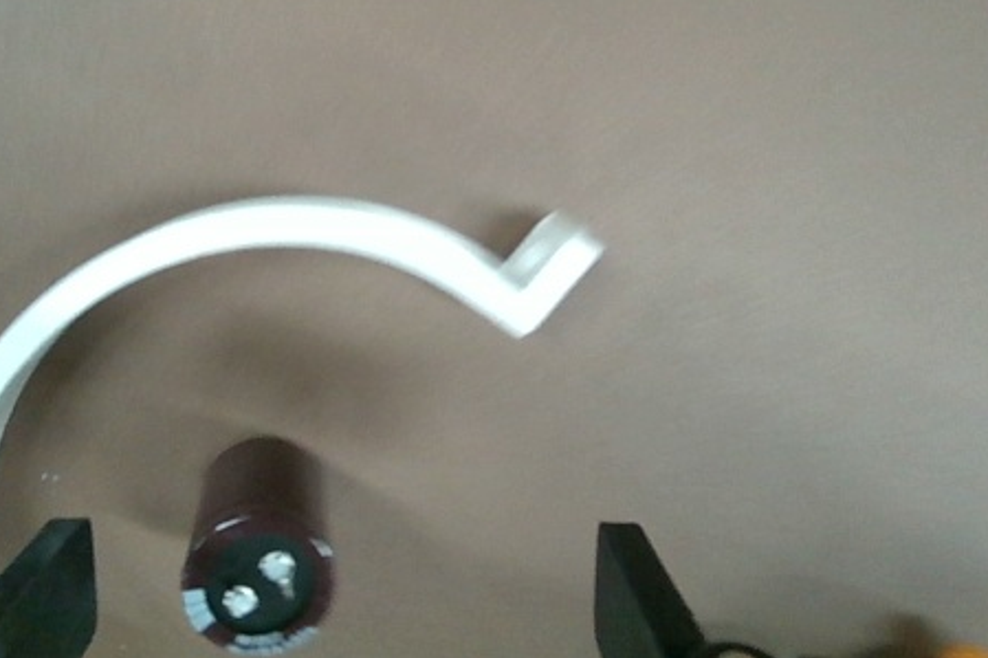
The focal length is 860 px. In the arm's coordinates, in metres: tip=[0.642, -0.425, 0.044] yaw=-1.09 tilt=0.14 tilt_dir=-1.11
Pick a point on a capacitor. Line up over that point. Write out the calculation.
Capacitor: pixel (256, 555)
Going straight down, the gripper lands at: (344, 569)
Offset right in the picture ≈ -0.016 m
Offset up in the picture ≈ 0.005 m
Picture right, in the arm's axes = (cos(yaw), sin(yaw)) = (cos(-1.09), sin(-1.09)) = (0.462, -0.887)
Picture up, in the arm's axes = (-sin(yaw), cos(yaw)) = (0.887, 0.462)
Move = offset right · picture right + offset up · picture up = -0.016 · (0.462, -0.887) + 0.005 · (0.887, 0.462) = (-0.003, 0.017) m
New position = tip + move = (0.642, -0.425) + (-0.003, 0.017) = (0.639, -0.408) m
Distance to move = √((-0.003)² + 0.017²) = 0.017 m
Already lined up (within 0.02 m)? 0.017 < 0.02, so yes
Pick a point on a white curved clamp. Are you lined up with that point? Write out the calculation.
White curved clamp: pixel (238, 243)
Going straight down, the gripper lands at: (344, 569)
Offset right in the picture ≈ -0.018 m
Offset up in the picture ≈ 0.062 m
Picture right, in the arm's axes = (cos(yaw), sin(yaw)) = (cos(-1.09), sin(-1.09)) = (0.462, -0.887)
Picture up, in the arm's axes = (-sin(yaw), cos(yaw)) = (0.887, 0.462)
Move = offset right · picture right + offset up · picture up = -0.018 · (0.462, -0.887) + 0.062 · (0.887, 0.462) = (0.047, 0.045) m
New position = tip + move = (0.642, -0.425) + (0.047, 0.045) = (0.689, -0.380) m
Distance to move = √(0.047² + 0.045²) = 0.065 m
Lined up (within 0.02 m)? 0.065 ≥ 0.02, so no
